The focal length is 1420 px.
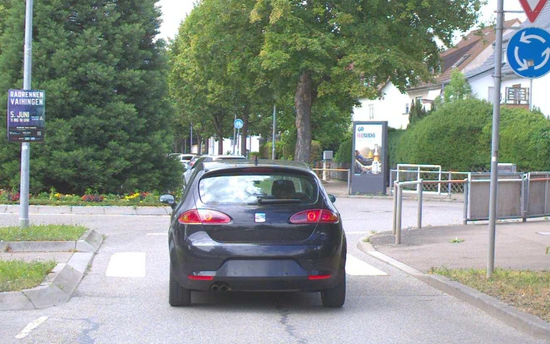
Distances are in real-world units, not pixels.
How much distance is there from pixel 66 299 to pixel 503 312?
4.23m

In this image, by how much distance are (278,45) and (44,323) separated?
149 ft

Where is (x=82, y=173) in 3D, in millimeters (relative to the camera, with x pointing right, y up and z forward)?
(-4871, -31, 35953)

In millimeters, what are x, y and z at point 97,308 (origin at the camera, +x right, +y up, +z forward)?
(-1703, -1301, 13579)

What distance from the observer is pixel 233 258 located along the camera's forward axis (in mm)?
12878

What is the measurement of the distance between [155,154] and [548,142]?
56.2 feet

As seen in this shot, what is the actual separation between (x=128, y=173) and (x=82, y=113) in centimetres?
206

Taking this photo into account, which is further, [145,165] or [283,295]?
[145,165]

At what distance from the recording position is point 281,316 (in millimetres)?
13041

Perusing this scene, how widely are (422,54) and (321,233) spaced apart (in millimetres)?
48015

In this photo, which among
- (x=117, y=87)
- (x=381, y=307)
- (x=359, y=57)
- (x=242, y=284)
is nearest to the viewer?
(x=242, y=284)

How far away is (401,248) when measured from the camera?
2153cm

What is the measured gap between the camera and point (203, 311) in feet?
44.0

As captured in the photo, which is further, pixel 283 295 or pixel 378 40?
pixel 378 40

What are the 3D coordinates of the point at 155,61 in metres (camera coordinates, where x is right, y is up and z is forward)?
(-3.21, 2.95, 38.28)

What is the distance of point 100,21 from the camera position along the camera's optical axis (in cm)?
3740

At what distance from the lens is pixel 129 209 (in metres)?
33.5

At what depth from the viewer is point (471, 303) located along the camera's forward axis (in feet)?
47.0

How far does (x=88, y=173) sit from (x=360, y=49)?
76.9ft

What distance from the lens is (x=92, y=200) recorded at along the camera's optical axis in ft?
112

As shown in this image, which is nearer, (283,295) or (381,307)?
(283,295)

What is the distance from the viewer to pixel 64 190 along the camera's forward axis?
35146 mm

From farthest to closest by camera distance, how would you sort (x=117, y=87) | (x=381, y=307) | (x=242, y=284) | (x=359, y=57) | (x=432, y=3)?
(x=432, y=3)
(x=359, y=57)
(x=117, y=87)
(x=381, y=307)
(x=242, y=284)
